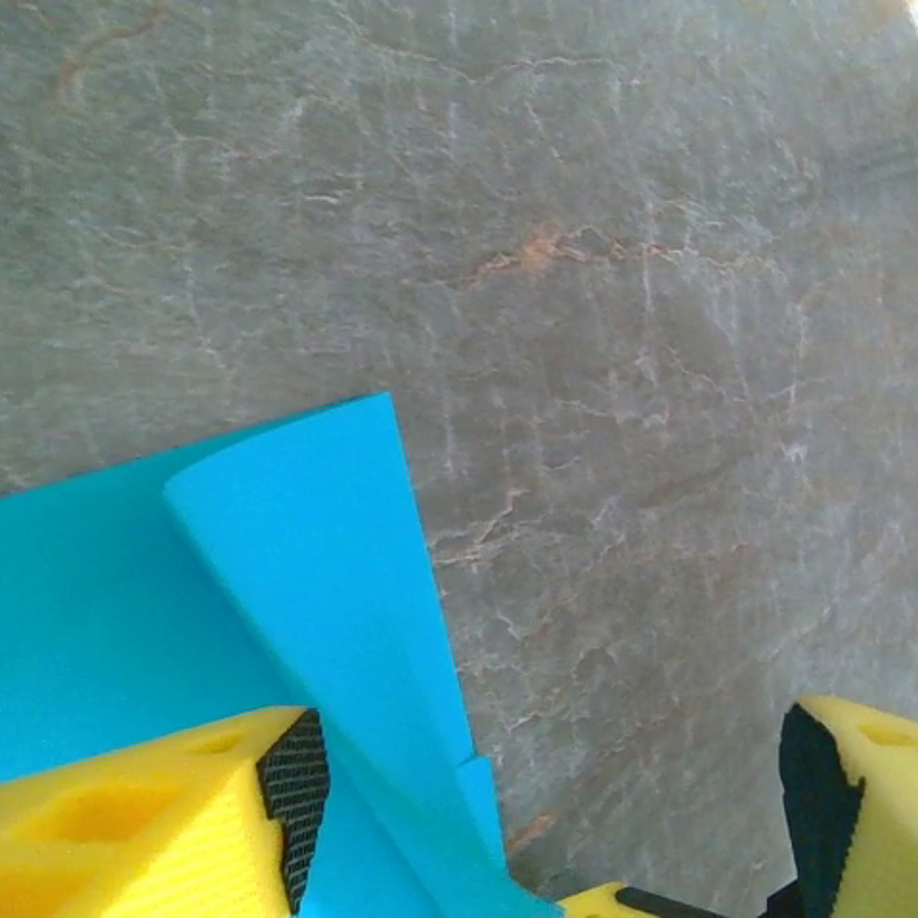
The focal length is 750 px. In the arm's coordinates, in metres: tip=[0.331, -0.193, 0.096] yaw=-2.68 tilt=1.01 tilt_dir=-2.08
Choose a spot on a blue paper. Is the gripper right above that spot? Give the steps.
Blue paper: pixel (94, 639)
Going straight down, the gripper lands at: (209, 657)
Gap right in the picture ≈ -0.020 m
Gap up in the picture ≈ 0.007 m
Picture right, in the arm's axes = (cos(yaw), sin(yaw)) = (cos(-2.68), sin(-2.68)) = (-0.895, -0.445)
Picture up, in the arm's axes = (-sin(yaw), cos(yaw)) = (0.445, -0.895)
Move = gap right × picture right + gap up × picture up = -0.020 × (-0.895, -0.445) + 0.007 × (0.445, -0.895) = (0.021, 0.003) m
Goal = tip + move = (0.331, -0.193) + (0.021, 0.003) = (0.352, -0.190) m
Distance to move = √(0.021² + 0.003²) = 0.021 m
Lined up (within 0.02 m)? 0.021 ≥ 0.02, so no
